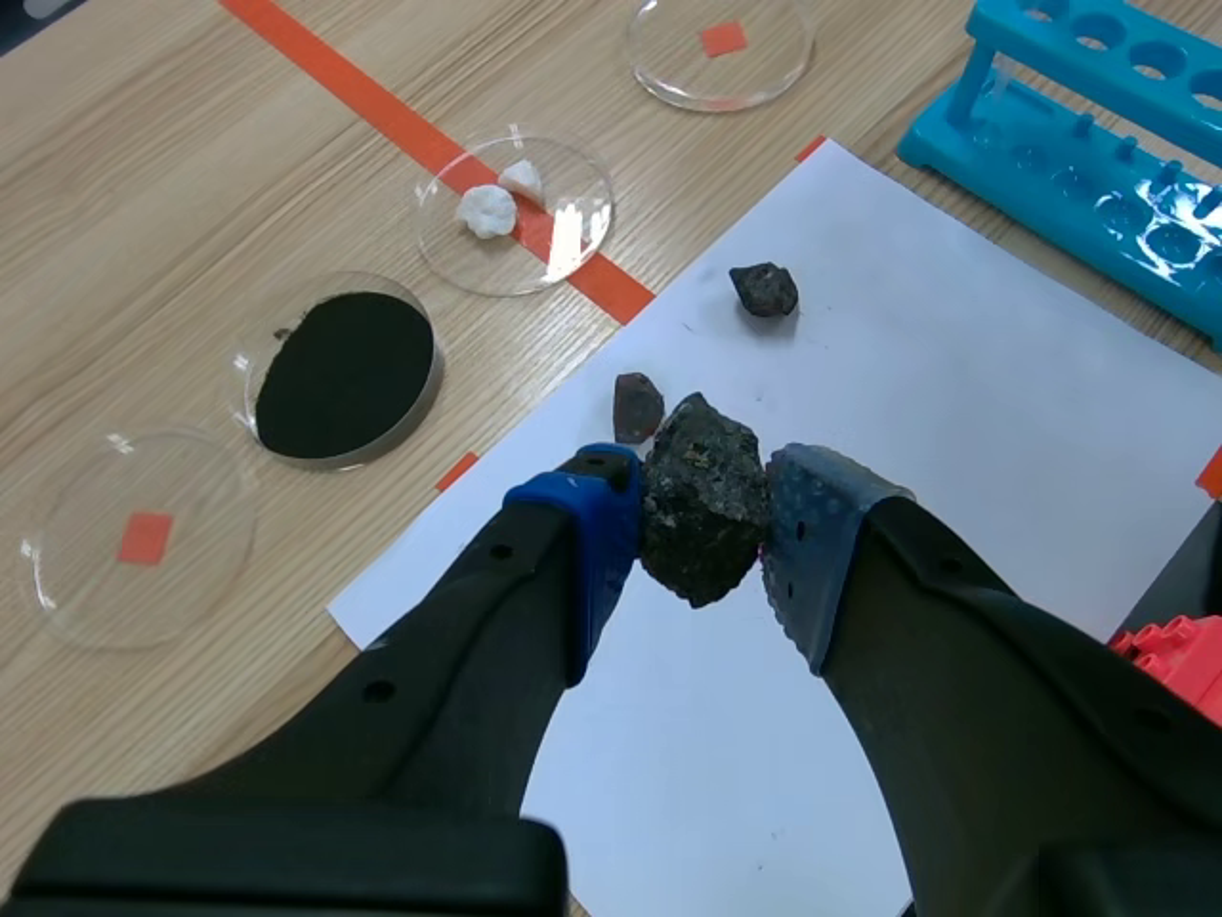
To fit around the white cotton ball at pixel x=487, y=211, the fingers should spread 27 mm.
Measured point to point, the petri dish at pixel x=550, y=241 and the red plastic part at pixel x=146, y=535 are 208 mm apart.
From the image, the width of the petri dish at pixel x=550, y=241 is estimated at 92 mm.
